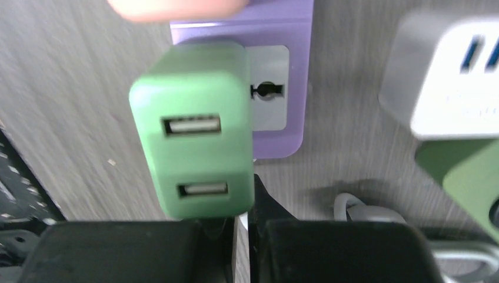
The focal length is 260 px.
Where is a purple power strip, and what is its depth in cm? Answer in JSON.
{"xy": [272, 23], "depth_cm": 8.5}
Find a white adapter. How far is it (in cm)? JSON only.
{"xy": [439, 94], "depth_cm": 10.2}
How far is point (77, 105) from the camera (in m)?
0.138
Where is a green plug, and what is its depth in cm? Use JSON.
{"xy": [191, 97], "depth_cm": 5.4}
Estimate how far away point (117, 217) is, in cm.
18.9
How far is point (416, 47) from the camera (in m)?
0.104
